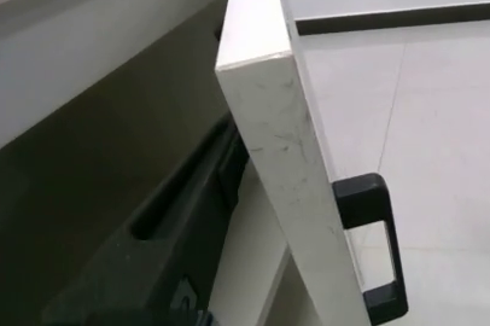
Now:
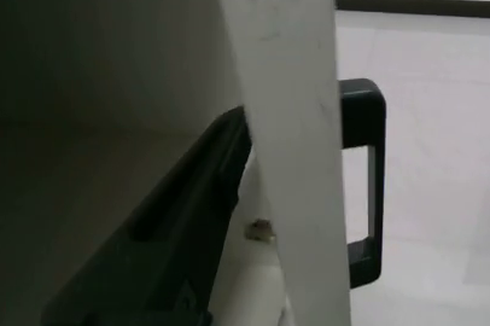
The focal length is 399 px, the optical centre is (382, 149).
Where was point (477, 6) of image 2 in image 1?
out of view
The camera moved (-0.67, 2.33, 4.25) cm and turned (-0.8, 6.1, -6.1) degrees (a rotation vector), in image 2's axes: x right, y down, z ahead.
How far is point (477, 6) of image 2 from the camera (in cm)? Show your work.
Match in image 1: out of view, so can't triangulate
Estimated depth ≈ 153.6 cm
